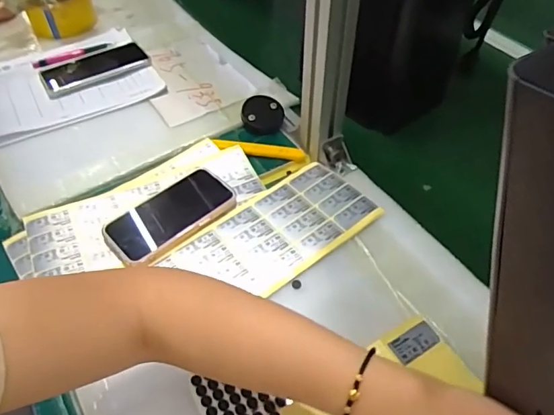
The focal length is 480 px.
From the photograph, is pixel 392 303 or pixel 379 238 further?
pixel 379 238

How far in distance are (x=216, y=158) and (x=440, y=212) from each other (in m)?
0.294

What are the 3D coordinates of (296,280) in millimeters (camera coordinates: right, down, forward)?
(20, 77, 510)

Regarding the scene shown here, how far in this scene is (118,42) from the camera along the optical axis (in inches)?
32.08

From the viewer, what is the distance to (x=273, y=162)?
0.645 meters

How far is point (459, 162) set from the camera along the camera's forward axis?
605 mm

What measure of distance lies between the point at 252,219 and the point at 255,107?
19.3 cm

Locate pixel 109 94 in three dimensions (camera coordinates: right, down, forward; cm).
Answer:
(-25.4, -17.2, 73.0)

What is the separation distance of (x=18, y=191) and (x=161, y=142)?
0.610 ft

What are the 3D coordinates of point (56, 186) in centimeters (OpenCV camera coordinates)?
(-27.6, -2.6, 60.2)

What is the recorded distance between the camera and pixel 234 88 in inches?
28.65

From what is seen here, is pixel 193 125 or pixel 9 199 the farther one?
pixel 193 125

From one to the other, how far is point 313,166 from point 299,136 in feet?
0.167

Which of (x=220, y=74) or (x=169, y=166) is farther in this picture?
(x=220, y=74)

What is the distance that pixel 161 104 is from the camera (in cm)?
70.8

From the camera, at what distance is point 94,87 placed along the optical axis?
741mm

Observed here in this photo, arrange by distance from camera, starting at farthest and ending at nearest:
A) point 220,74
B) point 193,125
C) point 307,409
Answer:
point 220,74 → point 193,125 → point 307,409

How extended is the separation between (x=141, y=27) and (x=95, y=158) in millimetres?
340

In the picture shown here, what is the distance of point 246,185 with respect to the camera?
0.607 m

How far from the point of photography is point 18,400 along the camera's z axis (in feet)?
0.983

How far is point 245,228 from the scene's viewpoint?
55.6cm

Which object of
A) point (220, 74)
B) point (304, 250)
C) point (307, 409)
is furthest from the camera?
point (220, 74)

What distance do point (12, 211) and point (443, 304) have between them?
1.655 feet
